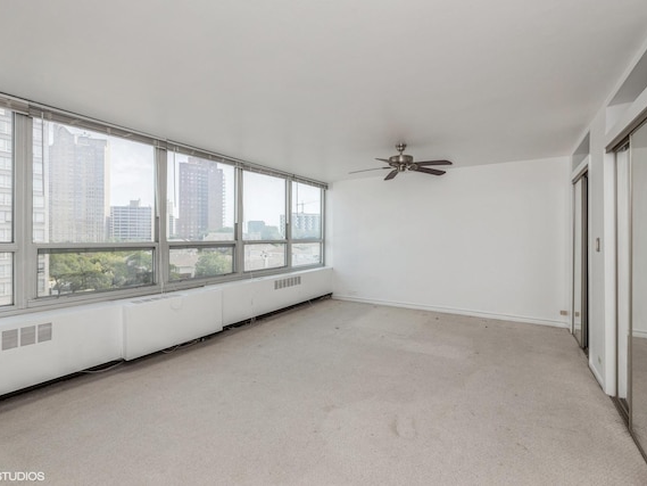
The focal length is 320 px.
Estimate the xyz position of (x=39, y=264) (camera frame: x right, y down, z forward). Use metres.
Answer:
(-2.55, 0.19, 2.83)

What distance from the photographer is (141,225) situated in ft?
11.9

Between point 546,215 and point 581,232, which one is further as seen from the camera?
point 546,215

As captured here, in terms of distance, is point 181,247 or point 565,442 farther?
point 181,247

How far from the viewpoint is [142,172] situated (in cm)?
364

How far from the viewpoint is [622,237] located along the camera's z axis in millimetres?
2465

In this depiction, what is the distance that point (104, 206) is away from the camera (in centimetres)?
326

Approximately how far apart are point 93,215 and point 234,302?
196cm

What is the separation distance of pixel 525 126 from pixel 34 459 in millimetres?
4793

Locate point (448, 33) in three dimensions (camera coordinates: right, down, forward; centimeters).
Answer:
(70, -118, 184)

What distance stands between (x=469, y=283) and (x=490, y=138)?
2456 millimetres

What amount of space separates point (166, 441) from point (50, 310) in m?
1.79

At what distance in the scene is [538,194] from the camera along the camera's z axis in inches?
190

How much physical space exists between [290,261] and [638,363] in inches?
186

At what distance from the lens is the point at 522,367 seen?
3.26 m

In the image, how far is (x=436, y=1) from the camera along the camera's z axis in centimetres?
159

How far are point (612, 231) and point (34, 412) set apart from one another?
15.1ft

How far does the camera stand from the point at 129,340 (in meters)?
3.08

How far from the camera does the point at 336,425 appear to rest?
2202 millimetres

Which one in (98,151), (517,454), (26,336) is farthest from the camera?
(98,151)

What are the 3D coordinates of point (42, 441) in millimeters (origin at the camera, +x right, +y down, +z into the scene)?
(-1757, 1236, 1970)

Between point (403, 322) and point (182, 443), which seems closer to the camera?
point (182, 443)

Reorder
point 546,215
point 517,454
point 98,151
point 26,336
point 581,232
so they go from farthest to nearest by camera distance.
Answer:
point 546,215, point 581,232, point 98,151, point 26,336, point 517,454
